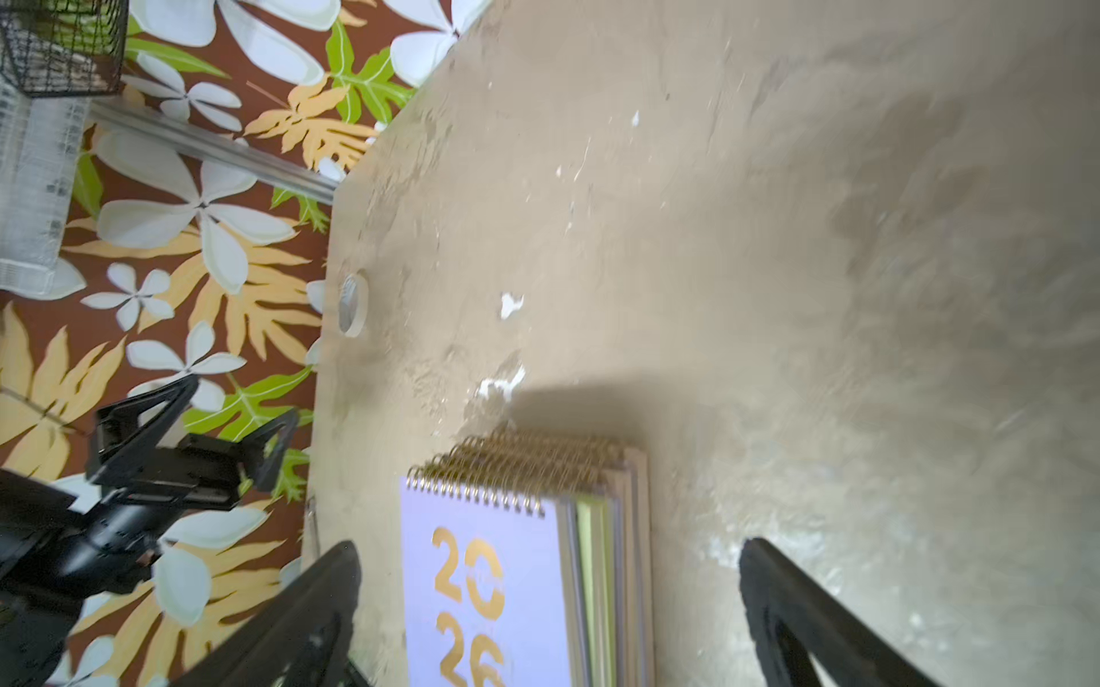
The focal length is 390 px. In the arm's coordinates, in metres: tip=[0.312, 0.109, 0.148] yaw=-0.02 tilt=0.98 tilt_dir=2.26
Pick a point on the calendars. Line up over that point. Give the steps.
Calendars: at (494, 581)
Spot straight below the gripper: (745, 500)
Offset right in the picture ≈ -0.101 m
Offset up in the picture ≈ -0.041 m
Picture right, in the arm's axes = (cos(yaw), sin(yaw)) = (cos(-0.02), sin(-0.02)) = (1.000, -0.020)
Picture up, in the arm's axes = (-sin(yaw), cos(yaw)) = (0.020, 1.000)
Move = offset right × picture right + offset up × picture up = -0.101 × (1.000, -0.020) + (-0.041) × (0.020, 1.000) = (-0.102, -0.039) m
Goal = tip + move = (0.312, 0.109) + (-0.102, -0.039) = (0.210, 0.070) m
Distance to move = √((-0.102)² + (-0.039)²) = 0.109 m
Already lined up (within 0.02 m)? 0.109 ≥ 0.02, so no
